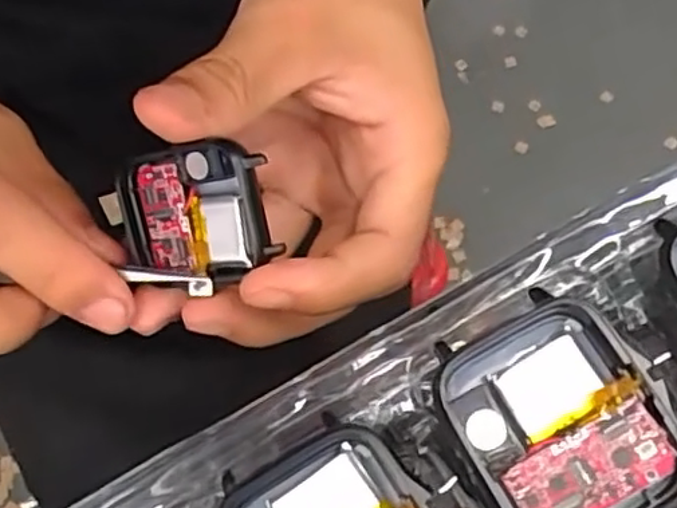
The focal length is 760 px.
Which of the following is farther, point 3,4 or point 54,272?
point 3,4

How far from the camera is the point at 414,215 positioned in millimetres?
207

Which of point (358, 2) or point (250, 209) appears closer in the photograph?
point (250, 209)

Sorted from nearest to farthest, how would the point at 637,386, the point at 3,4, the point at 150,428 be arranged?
the point at 637,386, the point at 150,428, the point at 3,4

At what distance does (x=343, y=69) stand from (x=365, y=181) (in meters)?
0.032

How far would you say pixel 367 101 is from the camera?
0.704 feet

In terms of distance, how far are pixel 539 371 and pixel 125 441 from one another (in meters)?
0.205

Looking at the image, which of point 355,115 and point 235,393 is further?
point 235,393

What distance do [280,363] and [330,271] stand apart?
0.145 m

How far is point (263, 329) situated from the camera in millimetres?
204

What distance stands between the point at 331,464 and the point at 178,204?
8.5 cm

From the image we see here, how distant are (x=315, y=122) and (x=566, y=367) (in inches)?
5.00

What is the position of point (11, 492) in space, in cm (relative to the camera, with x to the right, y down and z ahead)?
(-41.8, 30.5, 95.8)

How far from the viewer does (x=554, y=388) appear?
14.9cm

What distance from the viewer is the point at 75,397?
30.8cm

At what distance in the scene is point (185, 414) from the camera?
31.4 cm

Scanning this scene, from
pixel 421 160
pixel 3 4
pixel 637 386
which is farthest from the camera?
pixel 3 4

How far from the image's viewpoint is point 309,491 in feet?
0.481

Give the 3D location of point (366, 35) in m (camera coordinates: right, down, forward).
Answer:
(0.008, -0.062, 0.216)

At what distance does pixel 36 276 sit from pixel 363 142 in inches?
3.79

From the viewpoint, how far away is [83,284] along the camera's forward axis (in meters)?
0.192

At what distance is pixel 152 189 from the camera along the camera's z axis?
202mm

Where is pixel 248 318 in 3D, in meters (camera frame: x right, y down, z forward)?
(-0.024, 0.017, 0.202)
